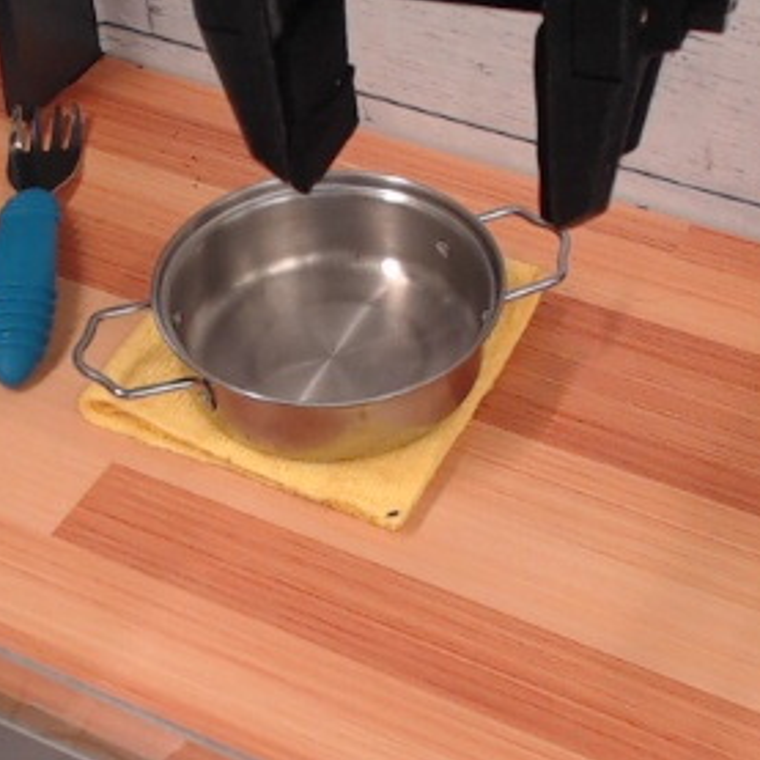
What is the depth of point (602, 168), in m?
0.28
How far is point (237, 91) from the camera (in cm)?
29.7
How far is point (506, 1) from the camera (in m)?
0.28
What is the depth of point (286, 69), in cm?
29.4
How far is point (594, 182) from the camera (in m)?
0.28
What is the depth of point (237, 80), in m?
0.29
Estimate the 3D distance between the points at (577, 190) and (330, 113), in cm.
5.5
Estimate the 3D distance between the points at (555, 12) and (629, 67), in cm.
1.5
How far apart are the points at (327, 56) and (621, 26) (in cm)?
7.0
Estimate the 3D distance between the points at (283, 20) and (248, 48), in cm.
0.8
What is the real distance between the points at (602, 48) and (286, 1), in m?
0.06
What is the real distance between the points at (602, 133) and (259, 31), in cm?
6.1
